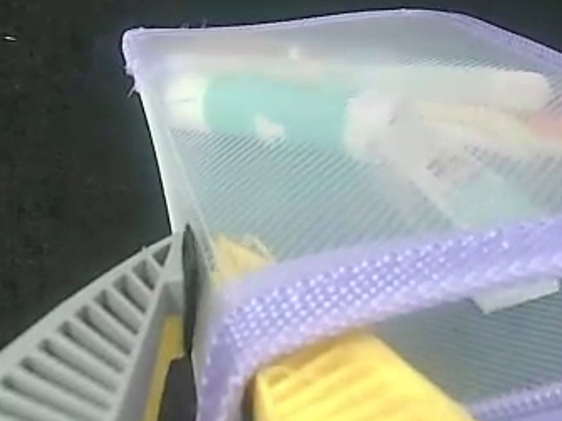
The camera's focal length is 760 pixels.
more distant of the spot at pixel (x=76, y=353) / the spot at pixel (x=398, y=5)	The spot at pixel (x=398, y=5)
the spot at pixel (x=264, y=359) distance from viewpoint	0.104m
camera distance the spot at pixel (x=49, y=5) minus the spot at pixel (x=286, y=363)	0.174m
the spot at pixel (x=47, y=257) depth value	0.286m
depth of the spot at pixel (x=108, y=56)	0.283m
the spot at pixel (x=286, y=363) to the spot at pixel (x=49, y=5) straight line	0.217m
